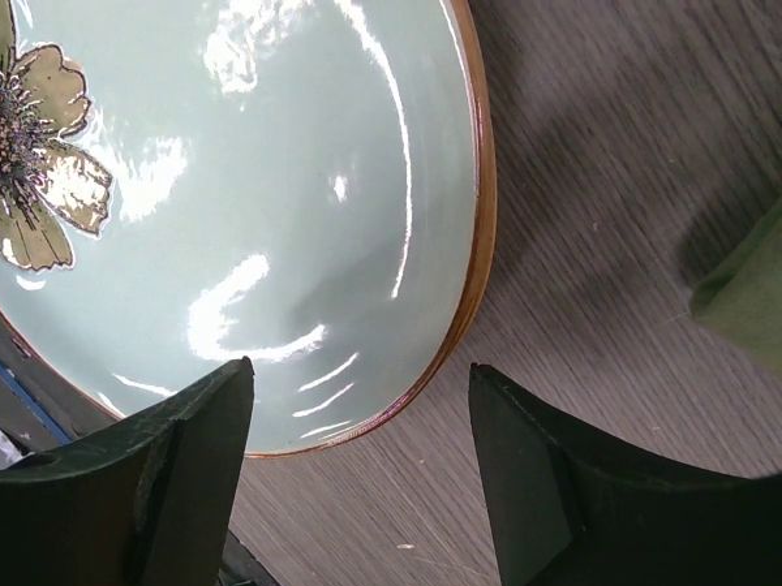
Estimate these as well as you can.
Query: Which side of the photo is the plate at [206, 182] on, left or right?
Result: left
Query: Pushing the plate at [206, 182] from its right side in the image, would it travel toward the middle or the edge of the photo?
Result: the edge
